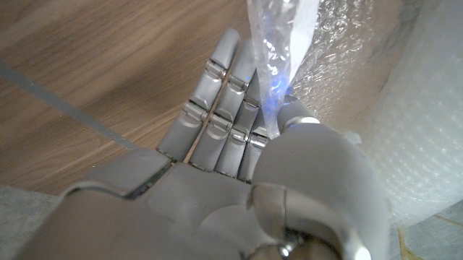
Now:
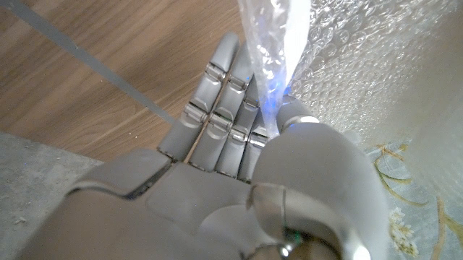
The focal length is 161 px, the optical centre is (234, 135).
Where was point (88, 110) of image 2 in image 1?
[43, 144]
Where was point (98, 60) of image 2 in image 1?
[57, 96]
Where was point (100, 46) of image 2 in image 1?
[61, 83]
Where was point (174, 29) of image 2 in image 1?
[144, 70]
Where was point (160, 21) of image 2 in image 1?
[129, 62]
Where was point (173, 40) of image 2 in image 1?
[144, 79]
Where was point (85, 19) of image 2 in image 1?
[43, 58]
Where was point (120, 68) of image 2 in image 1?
[83, 103]
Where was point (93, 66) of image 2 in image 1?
[51, 102]
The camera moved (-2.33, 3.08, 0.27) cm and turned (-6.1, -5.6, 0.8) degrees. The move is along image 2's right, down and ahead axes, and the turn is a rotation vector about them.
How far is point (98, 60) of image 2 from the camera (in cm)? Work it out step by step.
Same point in image 1: (57, 96)
Lens distortion: small, but non-square pixels can throw off triangulation
Estimated depth ~ 24.0 cm
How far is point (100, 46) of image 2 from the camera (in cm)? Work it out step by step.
Same point in image 1: (61, 83)
Lens distortion: small, but non-square pixels can throw off triangulation
Estimated depth ~ 22.8 cm
